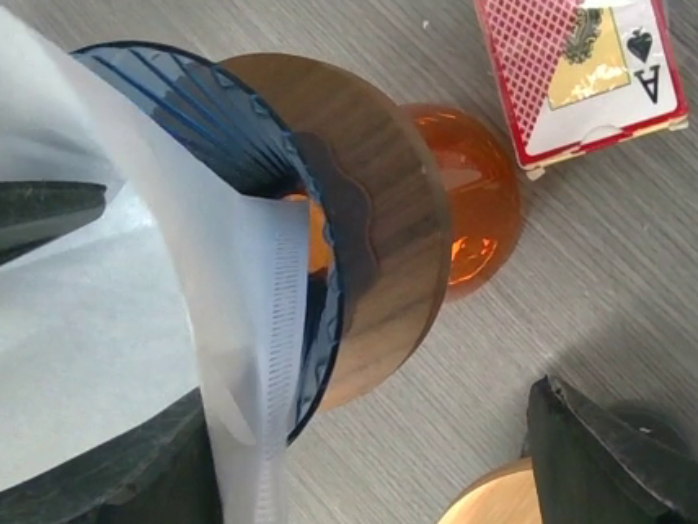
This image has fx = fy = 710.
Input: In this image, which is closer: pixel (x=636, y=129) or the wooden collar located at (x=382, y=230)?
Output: wooden collar located at (x=382, y=230)
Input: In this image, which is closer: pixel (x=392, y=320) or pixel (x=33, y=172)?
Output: pixel (x=33, y=172)
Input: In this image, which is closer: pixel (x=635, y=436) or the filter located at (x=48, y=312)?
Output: pixel (x=635, y=436)
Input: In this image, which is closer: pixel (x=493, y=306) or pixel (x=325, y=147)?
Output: pixel (x=325, y=147)
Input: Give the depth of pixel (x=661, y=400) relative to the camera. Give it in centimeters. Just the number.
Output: 29.5
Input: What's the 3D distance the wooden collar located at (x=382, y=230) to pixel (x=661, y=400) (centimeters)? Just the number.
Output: 18.8
